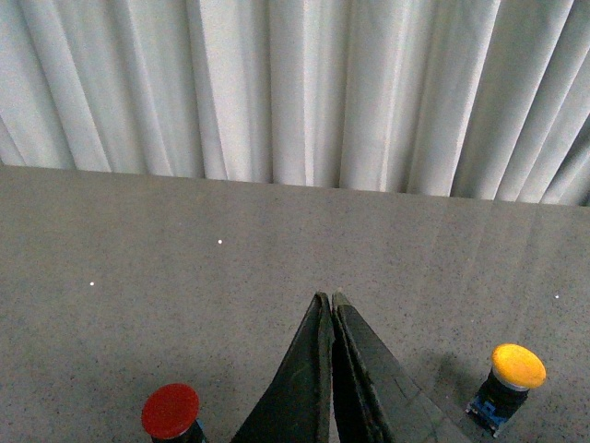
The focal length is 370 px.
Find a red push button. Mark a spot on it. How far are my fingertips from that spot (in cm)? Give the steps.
Where the fingertips would meet: at (326, 304), depth ≈ 10.2 cm
Red push button: at (171, 410), depth ≈ 23.4 cm
Forward = object depth − fingertip depth = 23.4 − 10.2 = 13.2 cm
Right of the fingertips ≈ -8.8 cm
Down from the fingertips ≈ 9.6 cm
Straight-line distance = √(forward² + right² + down²) = √(13.2² + (-8.8)² + 9.6²) = 18.5 cm
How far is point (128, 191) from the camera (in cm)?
70.7
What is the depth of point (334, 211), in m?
0.645
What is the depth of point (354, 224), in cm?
60.5
